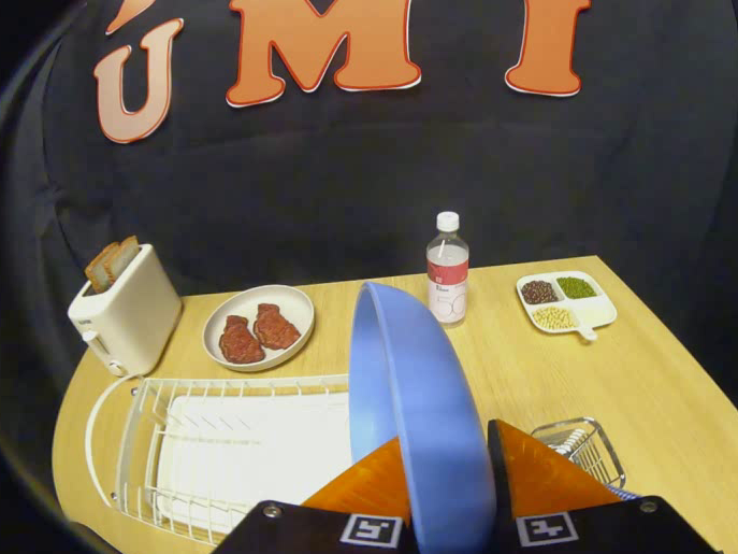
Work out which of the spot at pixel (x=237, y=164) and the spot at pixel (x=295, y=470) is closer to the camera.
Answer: spot at pixel (x=295, y=470)
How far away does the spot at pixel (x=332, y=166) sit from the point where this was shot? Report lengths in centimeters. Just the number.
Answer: 61.4
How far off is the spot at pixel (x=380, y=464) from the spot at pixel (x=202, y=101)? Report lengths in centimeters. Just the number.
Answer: 71.2
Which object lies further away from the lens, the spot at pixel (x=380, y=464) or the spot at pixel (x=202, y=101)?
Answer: spot at pixel (x=202, y=101)
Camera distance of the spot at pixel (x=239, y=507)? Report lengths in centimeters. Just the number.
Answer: 29.0
